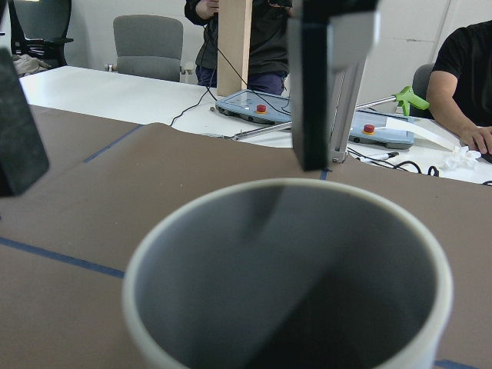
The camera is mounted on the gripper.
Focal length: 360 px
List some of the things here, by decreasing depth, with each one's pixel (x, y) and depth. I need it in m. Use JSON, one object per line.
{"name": "gray office chair", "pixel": [421, 75], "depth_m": 1.433}
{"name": "crumpled white tissue", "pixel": [461, 157], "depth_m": 0.925}
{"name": "white cup", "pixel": [283, 274], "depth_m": 0.135}

